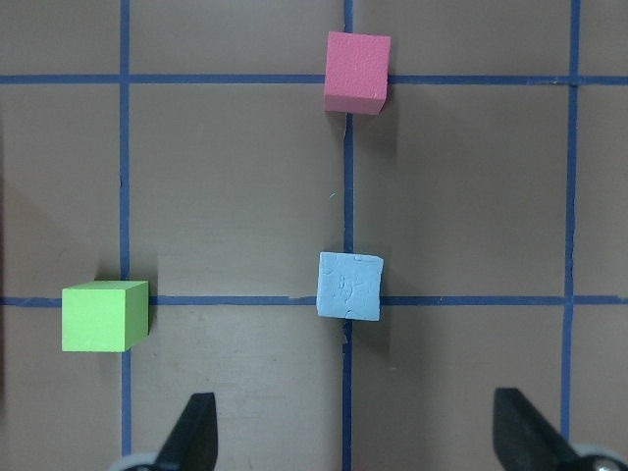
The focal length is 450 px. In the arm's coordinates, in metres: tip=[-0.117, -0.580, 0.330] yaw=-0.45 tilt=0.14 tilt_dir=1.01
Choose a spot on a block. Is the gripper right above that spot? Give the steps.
Block: pixel (356, 69)
Spot straight below the gripper: (328, 305)
Offset right in the picture ~ 0.031 m
Offset up in the picture ~ 0.221 m
Picture right, in the arm's axes = (cos(yaw), sin(yaw)) = (cos(-0.45), sin(-0.45)) = (0.900, -0.435)
Picture up, in the arm's axes = (-sin(yaw), cos(yaw)) = (0.435, 0.900)
Move = offset right * picture right + offset up * picture up = 0.031 * (0.900, -0.435) + 0.221 * (0.435, 0.900) = (0.124, 0.185) m
Goal = tip + move = (-0.117, -0.580) + (0.124, 0.185) = (0.007, -0.395) m
Length of the move = sqrt(0.124**2 + 0.185**2) = 0.223 m
Lined up (within 0.02 m)? 0.223 >= 0.02, so no
